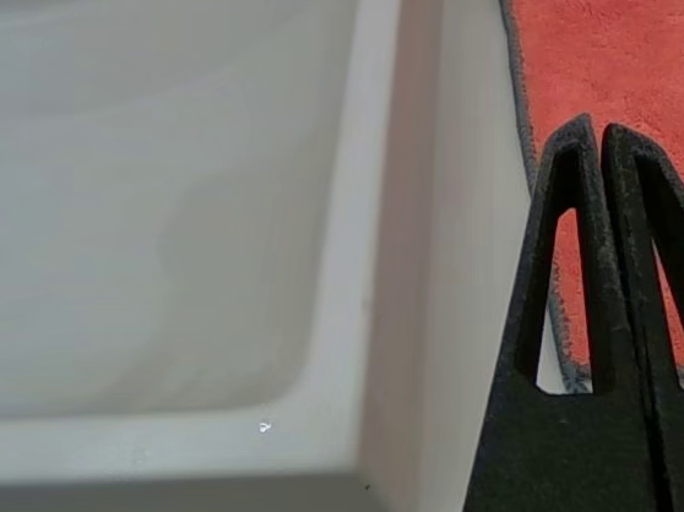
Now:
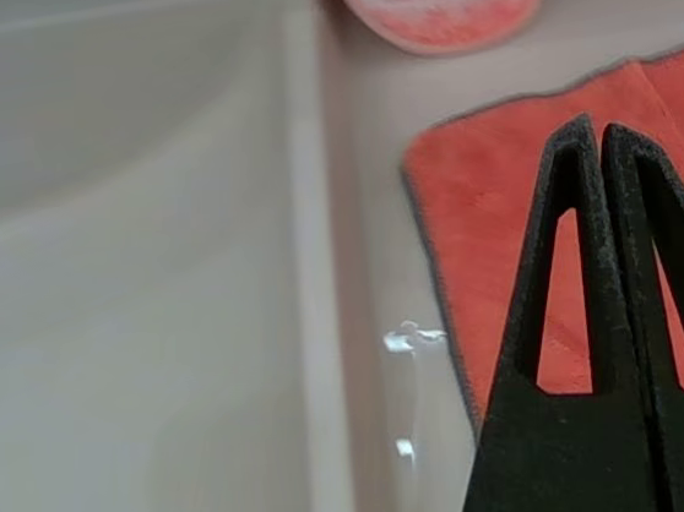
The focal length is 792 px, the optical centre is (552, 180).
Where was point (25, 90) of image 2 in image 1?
out of view
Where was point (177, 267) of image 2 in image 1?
[235, 47]
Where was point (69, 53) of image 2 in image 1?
out of view
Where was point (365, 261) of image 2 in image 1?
[438, 28]
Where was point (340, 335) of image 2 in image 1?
[398, 37]
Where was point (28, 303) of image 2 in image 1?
[79, 75]
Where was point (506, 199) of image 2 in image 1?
out of view
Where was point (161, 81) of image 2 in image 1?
out of view
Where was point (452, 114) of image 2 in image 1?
out of view
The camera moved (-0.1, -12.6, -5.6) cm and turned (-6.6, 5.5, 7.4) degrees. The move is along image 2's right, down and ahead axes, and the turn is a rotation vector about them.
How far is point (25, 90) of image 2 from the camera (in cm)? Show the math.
In image 1: out of view, so can't triangulate
Depth by eye ≈ 37.8 cm
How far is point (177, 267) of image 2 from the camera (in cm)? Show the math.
In image 1: (235, 47)
Lens distortion: small
Corrected for the turn = (235, 47) rotated by (6.6, -5.5, -7.4) degrees = (112, -7)
Shift in y = -7 - 267 = -274 px
Pixels from centre = -7 - 180 = -187 px
Depth = (focal length · move down - pixels from centre · move ahead) / shift = (792 · (-12.6) - (-187) · (-5.6)) / (-274) = (-9979.2 - 1047.2) / (-274) = -11026.4 / (-274) = 40.2 cm
